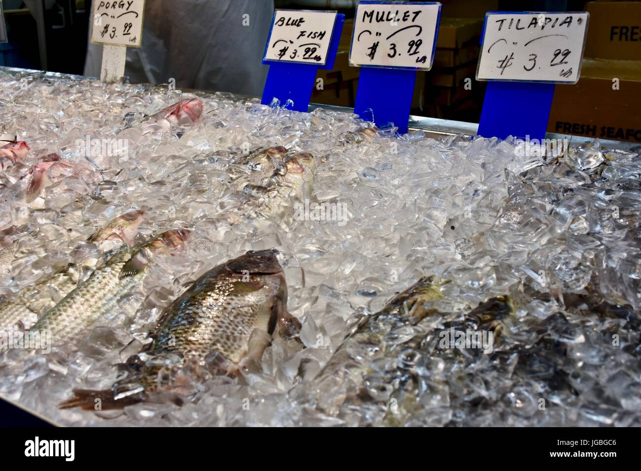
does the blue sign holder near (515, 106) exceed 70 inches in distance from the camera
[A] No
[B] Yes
[A] No
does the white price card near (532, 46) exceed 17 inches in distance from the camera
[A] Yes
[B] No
[A] Yes
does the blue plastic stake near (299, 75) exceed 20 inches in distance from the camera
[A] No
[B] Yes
[B] Yes
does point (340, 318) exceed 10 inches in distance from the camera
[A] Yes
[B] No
[A] Yes
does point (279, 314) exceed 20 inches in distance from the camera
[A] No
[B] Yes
[B] Yes
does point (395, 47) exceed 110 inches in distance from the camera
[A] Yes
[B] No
[B] No
